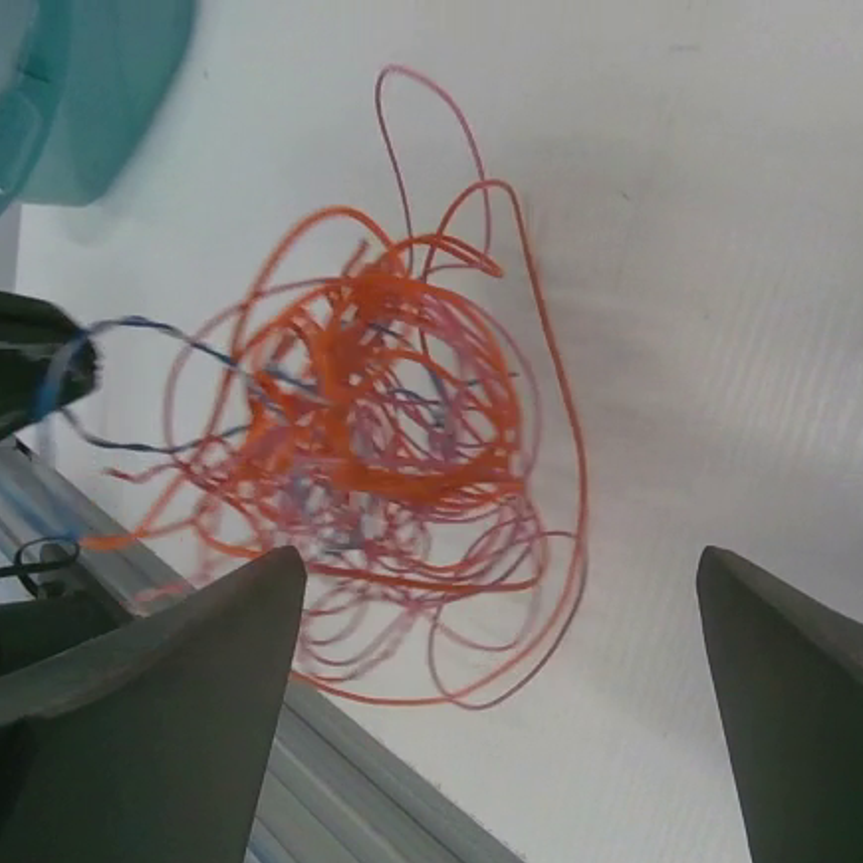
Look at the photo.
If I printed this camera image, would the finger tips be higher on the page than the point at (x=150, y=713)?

yes

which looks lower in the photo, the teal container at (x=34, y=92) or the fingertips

the fingertips

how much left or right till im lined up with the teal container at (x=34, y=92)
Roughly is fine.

23cm to the left

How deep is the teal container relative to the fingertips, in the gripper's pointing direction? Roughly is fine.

30cm

